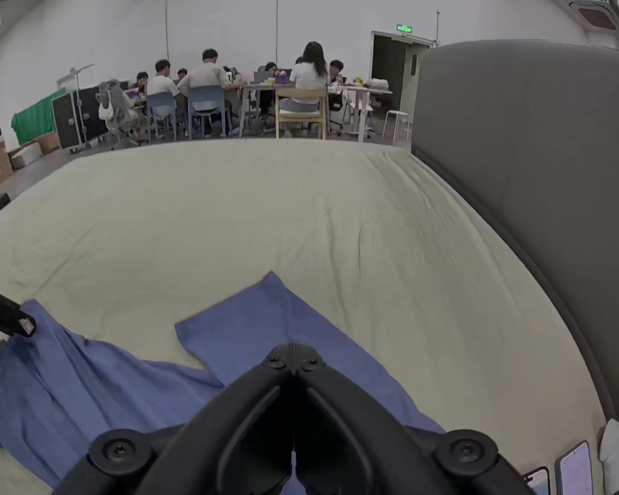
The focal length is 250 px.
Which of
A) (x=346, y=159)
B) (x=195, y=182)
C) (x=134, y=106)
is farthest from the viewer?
(x=134, y=106)

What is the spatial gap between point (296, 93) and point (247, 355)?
264.8cm

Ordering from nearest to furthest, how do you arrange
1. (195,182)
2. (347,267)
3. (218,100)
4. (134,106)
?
(347,267) → (195,182) → (218,100) → (134,106)

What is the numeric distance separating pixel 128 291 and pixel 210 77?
3.04 meters

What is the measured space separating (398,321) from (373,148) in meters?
0.95

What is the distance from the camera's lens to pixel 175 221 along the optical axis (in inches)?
19.99

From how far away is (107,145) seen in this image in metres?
3.63

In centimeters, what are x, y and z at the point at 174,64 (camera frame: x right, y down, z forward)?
(-307.7, -427.9, 426.9)

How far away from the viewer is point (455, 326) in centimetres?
32.2

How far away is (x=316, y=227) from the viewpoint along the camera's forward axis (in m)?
0.51

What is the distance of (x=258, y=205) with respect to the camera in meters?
0.58

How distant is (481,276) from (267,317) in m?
0.39

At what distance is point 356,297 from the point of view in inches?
14.36

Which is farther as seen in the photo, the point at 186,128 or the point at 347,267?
the point at 186,128

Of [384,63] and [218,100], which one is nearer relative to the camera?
[218,100]

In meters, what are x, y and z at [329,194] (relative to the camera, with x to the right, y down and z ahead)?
(0.053, -0.137, 0.644)

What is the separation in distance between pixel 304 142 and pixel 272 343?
39.61 inches

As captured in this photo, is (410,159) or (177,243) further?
(410,159)

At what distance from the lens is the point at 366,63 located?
459.4 centimetres

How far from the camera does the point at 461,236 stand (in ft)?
1.69

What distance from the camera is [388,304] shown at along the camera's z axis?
35.5 cm

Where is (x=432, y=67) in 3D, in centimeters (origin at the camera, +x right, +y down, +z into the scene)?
(52.0, -73.0, 78.7)

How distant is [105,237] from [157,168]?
0.47m
